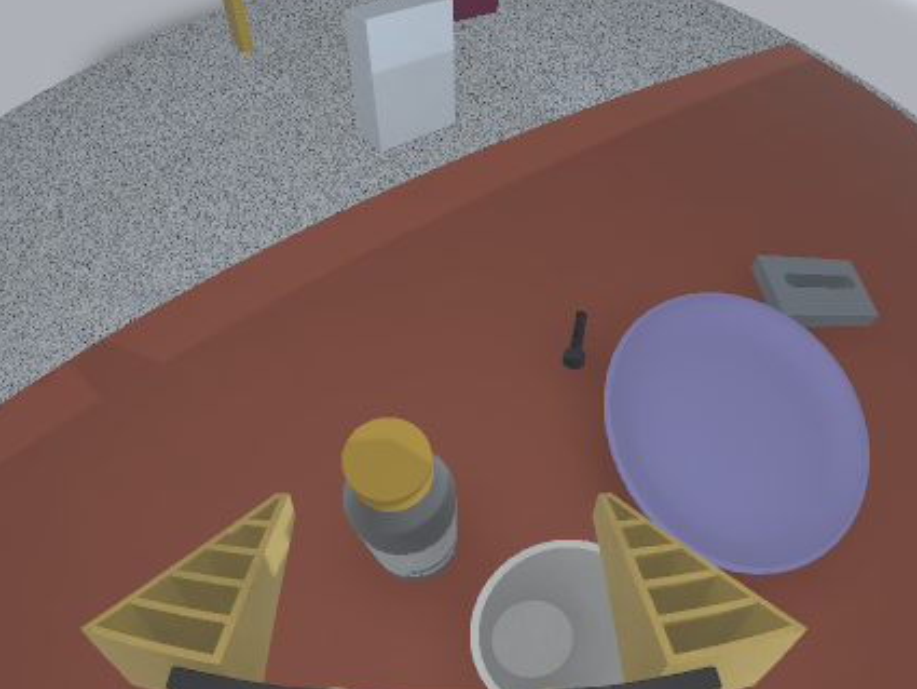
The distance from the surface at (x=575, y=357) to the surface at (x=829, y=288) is 24.8cm.
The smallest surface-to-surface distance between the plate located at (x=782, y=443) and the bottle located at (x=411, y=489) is 9.5cm.
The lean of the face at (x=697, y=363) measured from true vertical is 90°.
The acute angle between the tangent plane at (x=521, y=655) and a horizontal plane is 0°.
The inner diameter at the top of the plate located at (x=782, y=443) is 19.5cm.
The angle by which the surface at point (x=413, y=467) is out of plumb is 89°.
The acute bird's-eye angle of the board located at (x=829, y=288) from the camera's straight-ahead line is 90°.
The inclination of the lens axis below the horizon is 56°.
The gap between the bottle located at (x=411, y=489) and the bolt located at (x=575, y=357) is 12.4cm.
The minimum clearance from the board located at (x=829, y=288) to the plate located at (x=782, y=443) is 0.6cm.
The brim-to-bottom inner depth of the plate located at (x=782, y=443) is 1.5cm.
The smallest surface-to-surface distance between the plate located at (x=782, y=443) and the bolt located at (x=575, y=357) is 1.7cm.
